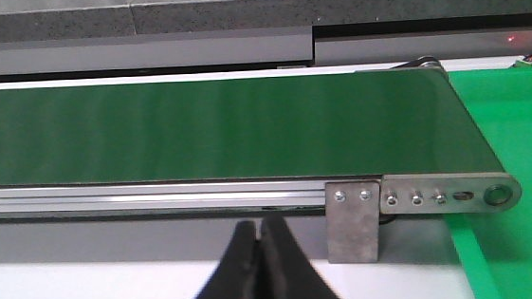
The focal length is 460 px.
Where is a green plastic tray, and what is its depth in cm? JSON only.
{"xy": [510, 251], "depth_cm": 30.5}
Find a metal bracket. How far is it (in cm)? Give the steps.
Pixel: (352, 201)
Opposite edges: (326, 221), (377, 221)
Apparent size = 377 - 326 = 51 px
True size: about 3.2 cm
Depth = focal length * true size / apparent size = 460 * 3.2 / 51 = 28.9 cm
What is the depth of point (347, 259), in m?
0.316
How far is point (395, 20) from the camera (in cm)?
53.7
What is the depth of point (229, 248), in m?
0.097
